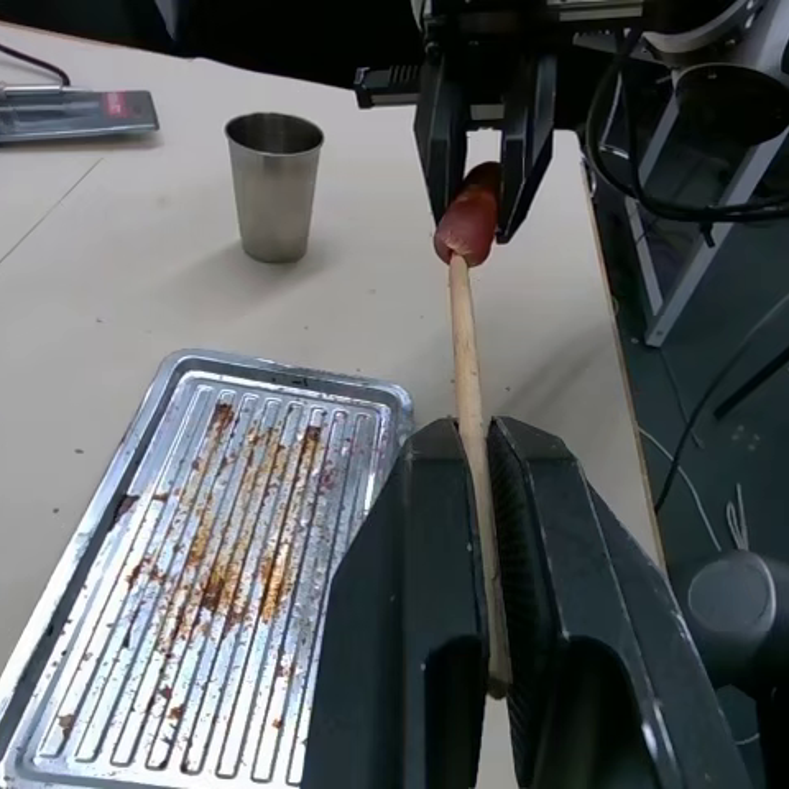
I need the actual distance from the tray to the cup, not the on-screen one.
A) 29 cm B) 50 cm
A) 29 cm
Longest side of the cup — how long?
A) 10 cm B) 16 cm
A) 10 cm
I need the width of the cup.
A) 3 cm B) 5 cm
B) 5 cm
